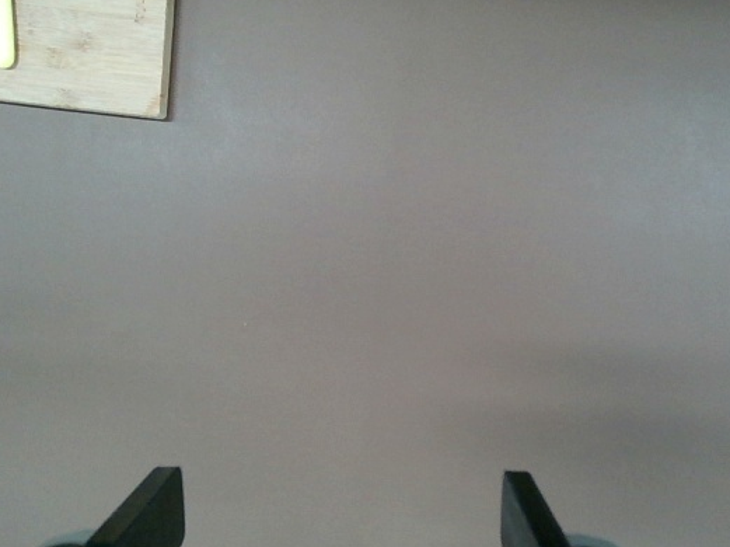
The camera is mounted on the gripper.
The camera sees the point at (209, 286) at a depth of 22.9 inches.
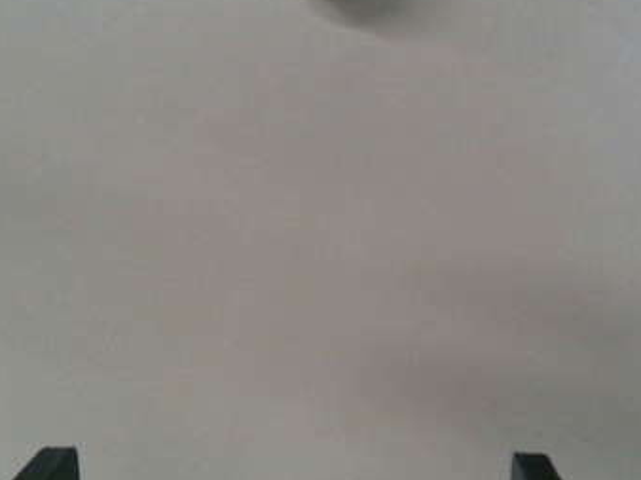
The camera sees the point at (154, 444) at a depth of 24.9 inches.
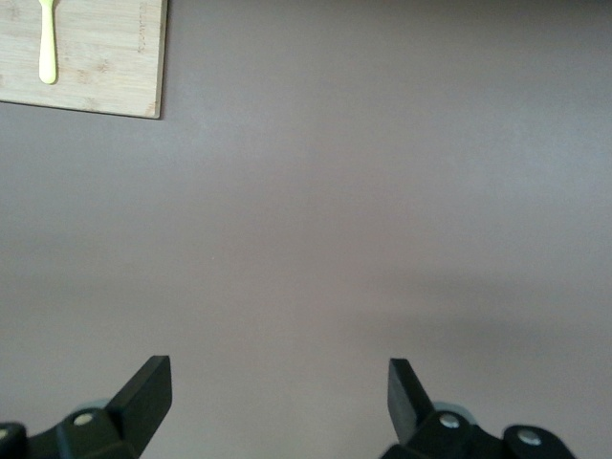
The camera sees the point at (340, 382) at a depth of 23.7 inches.
